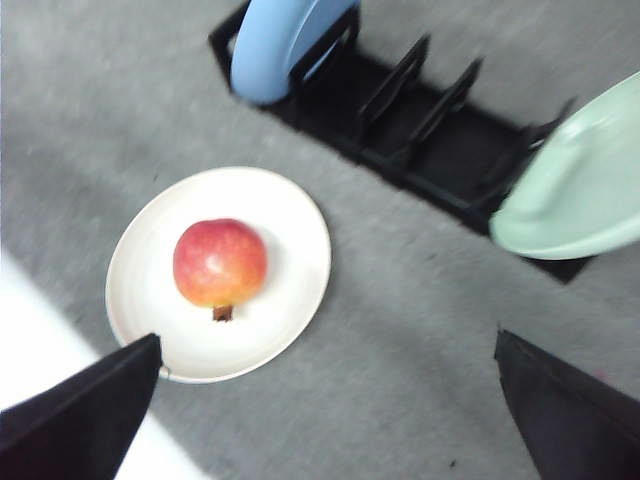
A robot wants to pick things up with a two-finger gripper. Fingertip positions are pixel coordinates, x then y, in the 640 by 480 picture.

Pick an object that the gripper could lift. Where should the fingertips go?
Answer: [[170, 286], [270, 243]]

